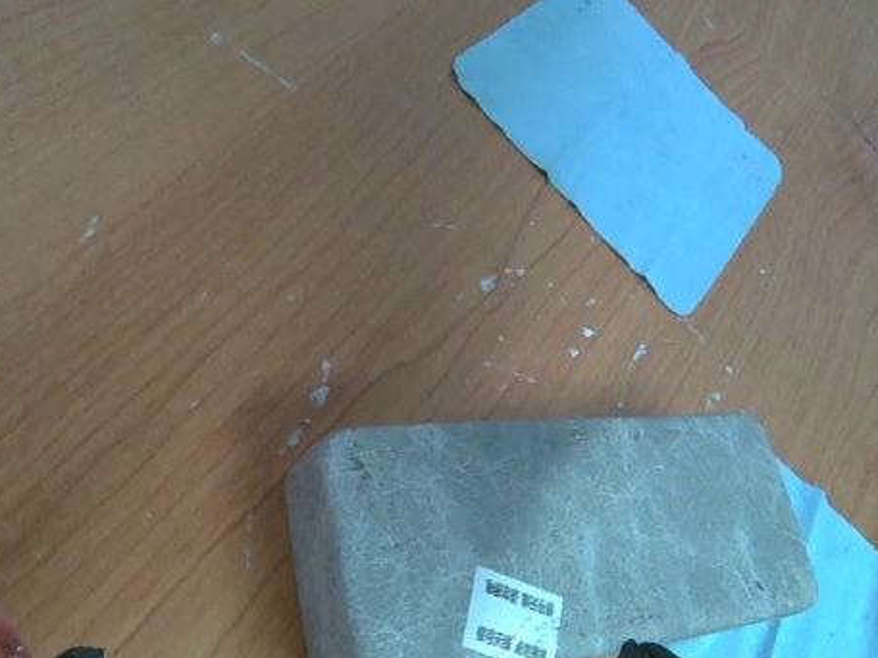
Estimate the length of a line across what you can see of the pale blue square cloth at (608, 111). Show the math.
Real span ≈ 14.0 cm
Edge pixels: (518, 16), (737, 246)
Span in the image = √((737 − 518)² + (246 − 16)²) = 318 px
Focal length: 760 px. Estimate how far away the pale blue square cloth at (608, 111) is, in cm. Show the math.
Distance = focal length × real span ÷ span in the image = 760 × 14.0 ÷ 318 = 33.5 cm
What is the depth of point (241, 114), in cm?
24.6
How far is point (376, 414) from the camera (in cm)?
23.0
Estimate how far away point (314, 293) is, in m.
0.23
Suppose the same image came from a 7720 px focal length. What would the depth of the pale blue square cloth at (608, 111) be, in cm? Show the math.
Distance = focal length × real span ÷ span in the image = 7720 × 14.0 ÷ 318 = 339.9 cm
